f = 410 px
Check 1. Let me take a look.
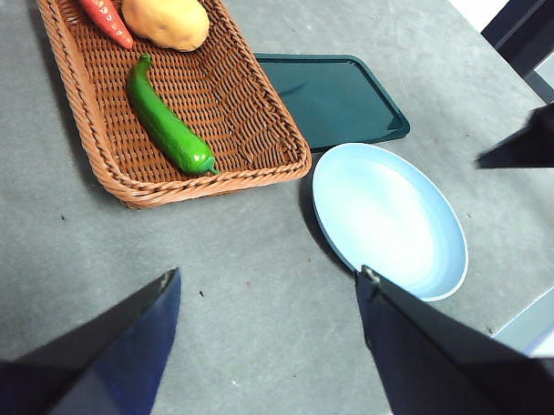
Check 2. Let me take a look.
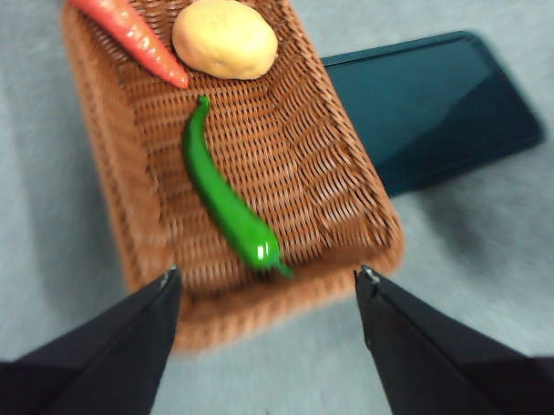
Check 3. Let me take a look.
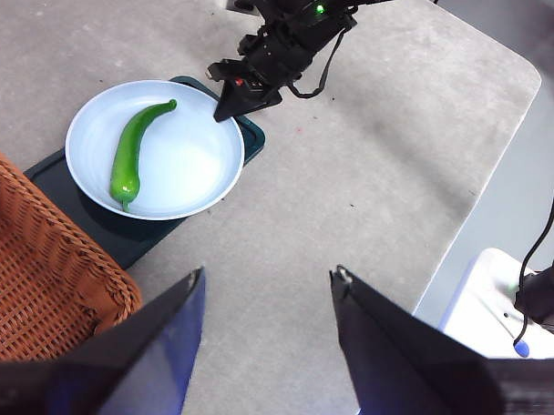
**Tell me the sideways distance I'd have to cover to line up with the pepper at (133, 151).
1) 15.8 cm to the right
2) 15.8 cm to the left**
2)

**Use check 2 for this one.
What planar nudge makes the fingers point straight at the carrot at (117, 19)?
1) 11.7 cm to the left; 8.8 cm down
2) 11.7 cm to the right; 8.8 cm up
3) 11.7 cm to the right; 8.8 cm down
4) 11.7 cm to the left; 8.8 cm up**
4)

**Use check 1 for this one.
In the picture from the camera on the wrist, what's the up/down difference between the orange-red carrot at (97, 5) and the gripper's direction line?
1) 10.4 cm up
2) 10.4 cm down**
1)

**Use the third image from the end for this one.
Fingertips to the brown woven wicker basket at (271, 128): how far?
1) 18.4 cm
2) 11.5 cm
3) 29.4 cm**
3)

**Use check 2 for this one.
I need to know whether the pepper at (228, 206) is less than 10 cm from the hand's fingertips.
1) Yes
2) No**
2)

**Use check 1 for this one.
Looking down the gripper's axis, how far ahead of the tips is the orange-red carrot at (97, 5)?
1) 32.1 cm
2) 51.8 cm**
1)

